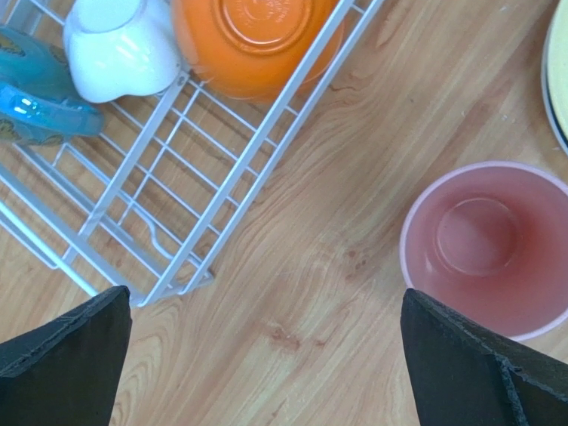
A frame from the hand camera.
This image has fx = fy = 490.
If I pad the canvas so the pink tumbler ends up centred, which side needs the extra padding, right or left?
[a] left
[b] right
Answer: b
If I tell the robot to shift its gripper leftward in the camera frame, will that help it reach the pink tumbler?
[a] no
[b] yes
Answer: a
